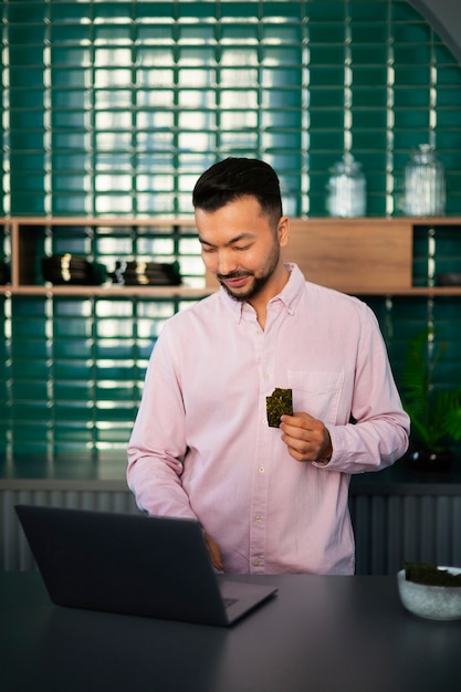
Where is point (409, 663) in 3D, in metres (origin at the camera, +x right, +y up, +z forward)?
(0.27, -0.48, 1.50)

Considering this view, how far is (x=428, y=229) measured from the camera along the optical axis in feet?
13.7

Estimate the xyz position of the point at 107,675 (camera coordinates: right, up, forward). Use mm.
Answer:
(-181, -488, 1461)

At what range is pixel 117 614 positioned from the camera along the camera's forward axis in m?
1.74

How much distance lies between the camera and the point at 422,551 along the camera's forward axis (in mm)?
3686

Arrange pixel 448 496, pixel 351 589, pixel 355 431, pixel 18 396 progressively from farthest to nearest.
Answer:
pixel 18 396, pixel 448 496, pixel 355 431, pixel 351 589

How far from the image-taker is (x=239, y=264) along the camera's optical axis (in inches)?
89.1

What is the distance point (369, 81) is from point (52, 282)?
1573 millimetres

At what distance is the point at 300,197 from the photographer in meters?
4.19

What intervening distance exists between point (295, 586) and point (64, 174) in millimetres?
2778

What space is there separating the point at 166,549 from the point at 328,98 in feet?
9.66

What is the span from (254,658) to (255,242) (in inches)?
40.3

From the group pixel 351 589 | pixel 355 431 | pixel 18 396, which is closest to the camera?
pixel 351 589

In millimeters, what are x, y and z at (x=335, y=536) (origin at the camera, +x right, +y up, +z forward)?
(254, -461, 2391)

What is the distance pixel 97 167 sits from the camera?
4246 millimetres

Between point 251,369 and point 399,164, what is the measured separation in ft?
6.74

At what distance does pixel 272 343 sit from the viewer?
242cm

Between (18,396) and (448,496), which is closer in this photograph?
(448,496)

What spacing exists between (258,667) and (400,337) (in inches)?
112

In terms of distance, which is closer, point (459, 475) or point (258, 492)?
point (258, 492)

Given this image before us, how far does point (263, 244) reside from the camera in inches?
89.3

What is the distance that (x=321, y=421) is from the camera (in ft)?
7.22

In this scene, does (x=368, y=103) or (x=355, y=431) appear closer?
(x=355, y=431)
